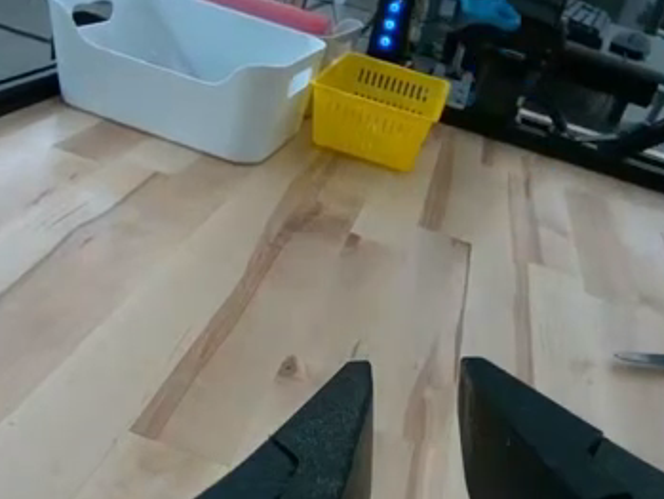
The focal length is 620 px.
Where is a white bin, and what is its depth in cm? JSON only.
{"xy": [156, 80], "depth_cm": 46.1}
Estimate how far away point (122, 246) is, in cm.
35.7
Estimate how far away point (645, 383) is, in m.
0.371
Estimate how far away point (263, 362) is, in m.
0.307
